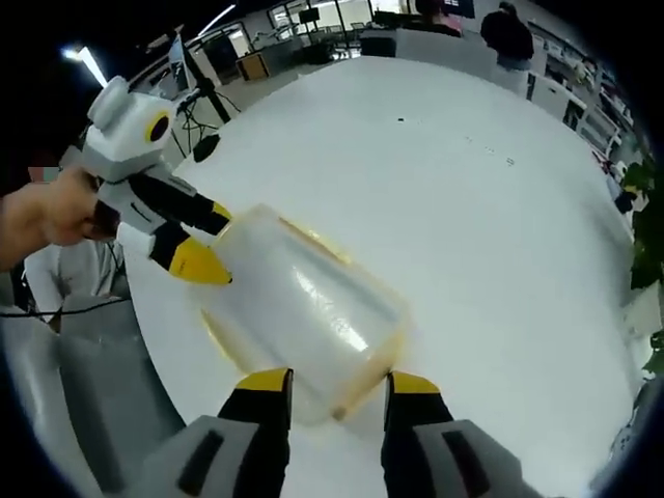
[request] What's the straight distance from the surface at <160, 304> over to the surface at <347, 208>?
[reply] approx. 32.2 centimeters
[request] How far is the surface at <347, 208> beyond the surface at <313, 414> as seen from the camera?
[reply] approx. 9.0 centimeters
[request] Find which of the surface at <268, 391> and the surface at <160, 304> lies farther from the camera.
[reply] the surface at <160, 304>
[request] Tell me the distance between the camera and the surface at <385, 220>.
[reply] approx. 24.2 centimeters
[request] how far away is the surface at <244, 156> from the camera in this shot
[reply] approx. 37.3 centimeters
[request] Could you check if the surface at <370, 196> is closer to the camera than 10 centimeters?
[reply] no
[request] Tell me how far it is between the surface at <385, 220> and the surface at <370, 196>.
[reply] approx. 4.1 centimeters
